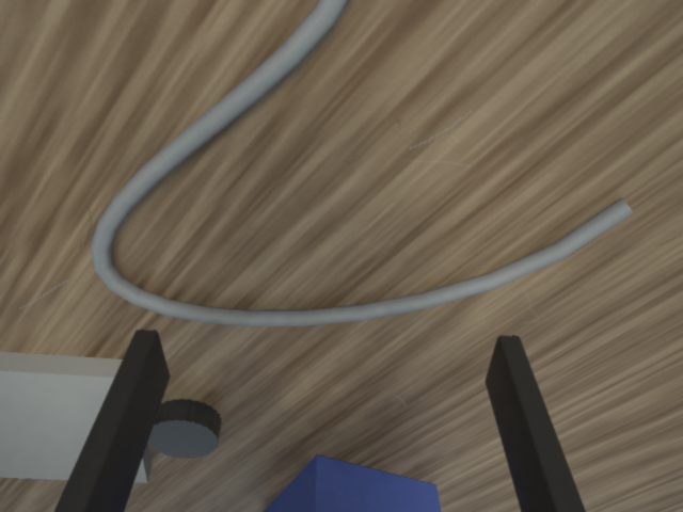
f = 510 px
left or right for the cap left
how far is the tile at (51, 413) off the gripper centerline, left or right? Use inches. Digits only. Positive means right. -4.9
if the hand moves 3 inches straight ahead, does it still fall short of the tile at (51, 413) No
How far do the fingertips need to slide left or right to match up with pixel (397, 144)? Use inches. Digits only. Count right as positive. 0.8
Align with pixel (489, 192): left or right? right
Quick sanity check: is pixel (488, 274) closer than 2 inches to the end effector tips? No
